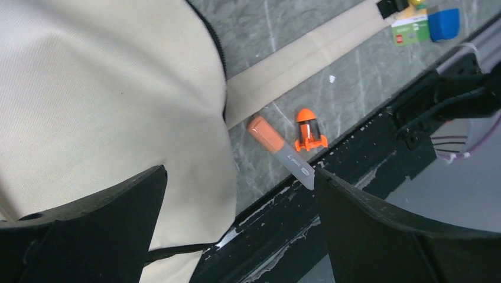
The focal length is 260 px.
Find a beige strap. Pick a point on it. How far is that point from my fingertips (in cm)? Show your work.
Where the fingertips would meet: at (239, 173), depth ~ 14.9 cm
Beige strap: at (258, 85), depth ~ 30.1 cm
Forward = object depth - fingertip depth = 30.1 - 14.9 = 15.2 cm
Right of the fingertips ~ 1.6 cm
Down from the fingertips ~ -8.5 cm
Straight-line distance = sqrt(forward**2 + right**2 + down**2) = sqrt(15.2**2 + 1.6**2 + (-8.5)**2) = 17.5 cm
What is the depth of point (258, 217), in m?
0.31
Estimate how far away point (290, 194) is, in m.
0.33
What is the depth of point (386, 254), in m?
0.07
